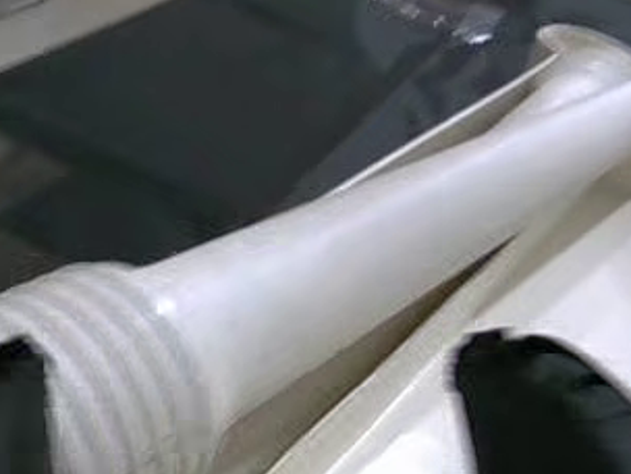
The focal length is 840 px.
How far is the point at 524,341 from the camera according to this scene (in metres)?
0.102

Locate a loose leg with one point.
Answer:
(341, 256)

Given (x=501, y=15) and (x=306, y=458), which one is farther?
(x=501, y=15)

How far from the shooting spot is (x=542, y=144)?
0.899 feet

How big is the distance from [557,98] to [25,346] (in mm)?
312

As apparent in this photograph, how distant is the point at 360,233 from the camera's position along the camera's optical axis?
7.37 inches

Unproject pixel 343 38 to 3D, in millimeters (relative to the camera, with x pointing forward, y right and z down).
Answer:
(489, 14, -113)

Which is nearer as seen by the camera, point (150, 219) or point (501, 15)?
point (150, 219)

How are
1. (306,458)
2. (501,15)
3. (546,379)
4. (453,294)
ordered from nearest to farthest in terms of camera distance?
(546,379)
(306,458)
(453,294)
(501,15)

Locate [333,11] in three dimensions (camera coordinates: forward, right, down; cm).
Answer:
(52.4, 0.8, -13.7)

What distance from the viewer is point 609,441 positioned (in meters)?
0.079

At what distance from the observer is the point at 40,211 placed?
0.278m

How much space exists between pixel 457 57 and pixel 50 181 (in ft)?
0.956

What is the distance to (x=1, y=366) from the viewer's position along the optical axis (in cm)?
9.0

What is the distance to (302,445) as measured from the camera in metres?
0.190

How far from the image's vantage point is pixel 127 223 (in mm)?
286

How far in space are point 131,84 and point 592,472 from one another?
0.328 m

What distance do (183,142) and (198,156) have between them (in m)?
0.011
